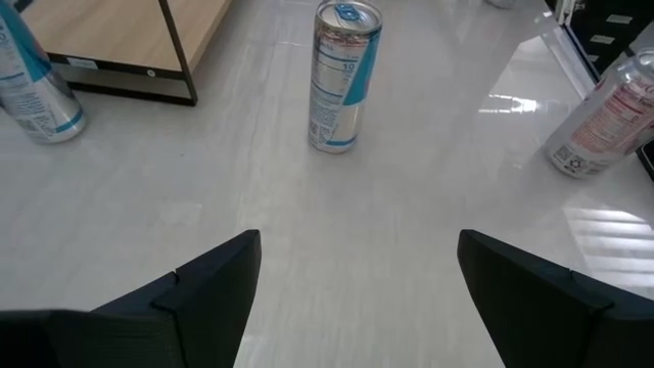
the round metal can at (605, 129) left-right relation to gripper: Right.
